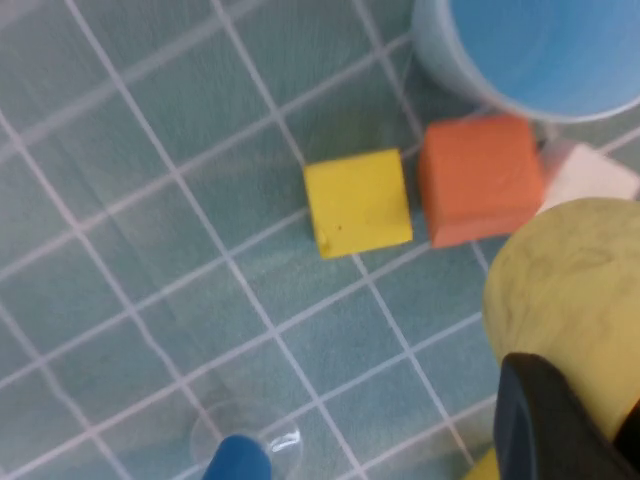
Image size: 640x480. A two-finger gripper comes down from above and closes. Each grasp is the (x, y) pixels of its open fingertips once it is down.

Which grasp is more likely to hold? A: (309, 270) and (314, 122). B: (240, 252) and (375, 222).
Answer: A

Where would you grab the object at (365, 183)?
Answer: [[285, 208], [424, 181]]

